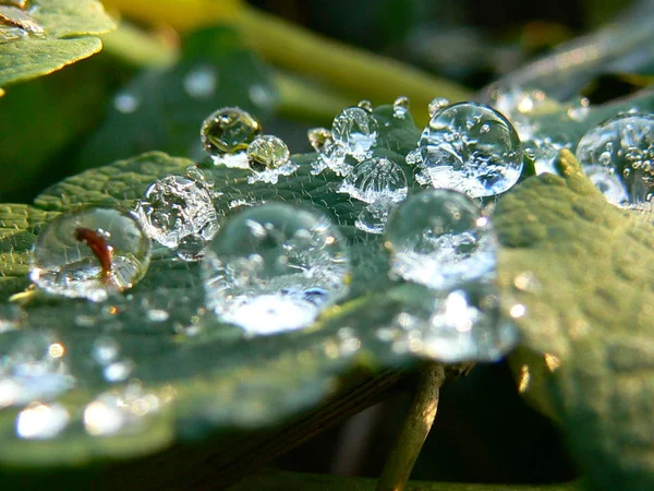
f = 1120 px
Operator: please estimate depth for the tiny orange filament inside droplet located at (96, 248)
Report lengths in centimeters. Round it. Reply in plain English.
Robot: The depth is 3 cm.
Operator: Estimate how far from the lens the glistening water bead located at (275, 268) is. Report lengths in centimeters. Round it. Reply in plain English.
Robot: Looks like 3 cm.
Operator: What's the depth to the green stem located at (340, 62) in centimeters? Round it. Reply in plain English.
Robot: Looks like 6 cm.
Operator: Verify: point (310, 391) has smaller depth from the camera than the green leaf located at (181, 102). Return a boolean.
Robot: True
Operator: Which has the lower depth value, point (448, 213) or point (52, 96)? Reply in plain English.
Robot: Point (448, 213) is in front.
